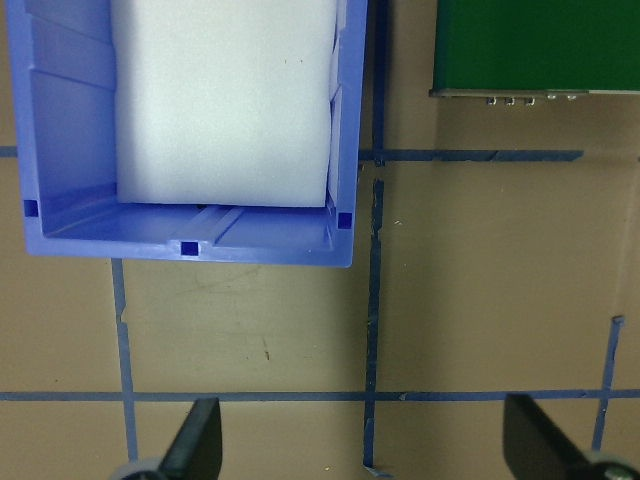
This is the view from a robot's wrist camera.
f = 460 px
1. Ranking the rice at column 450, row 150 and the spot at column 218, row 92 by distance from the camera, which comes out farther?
Rice not visible.
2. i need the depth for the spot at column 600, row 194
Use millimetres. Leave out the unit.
420
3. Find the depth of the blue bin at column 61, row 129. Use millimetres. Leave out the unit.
298
